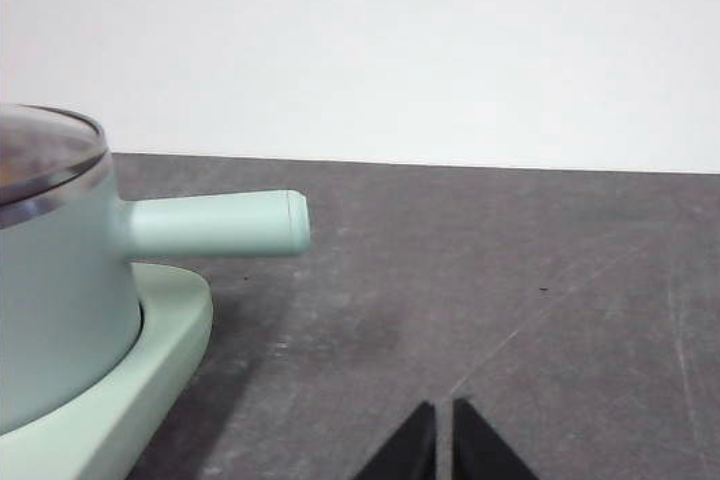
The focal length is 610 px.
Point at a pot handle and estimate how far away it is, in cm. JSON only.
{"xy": [243, 222], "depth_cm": 27.8}
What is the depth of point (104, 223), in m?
0.260
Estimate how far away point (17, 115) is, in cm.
29.7
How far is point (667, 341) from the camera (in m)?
0.411
